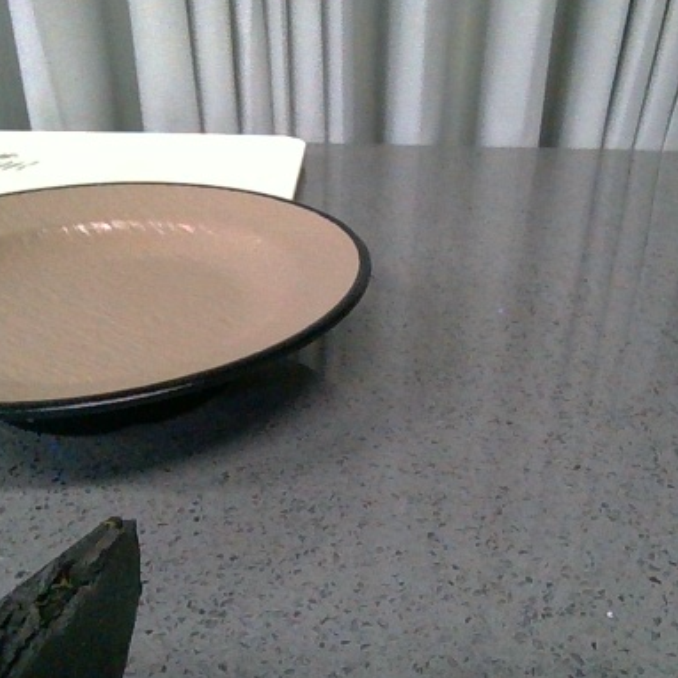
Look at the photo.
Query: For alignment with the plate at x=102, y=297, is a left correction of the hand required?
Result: yes
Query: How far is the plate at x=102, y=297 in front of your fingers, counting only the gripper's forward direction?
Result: 21.9 cm
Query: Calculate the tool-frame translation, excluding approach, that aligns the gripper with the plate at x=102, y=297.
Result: 12.3 cm left, 5.7 cm down
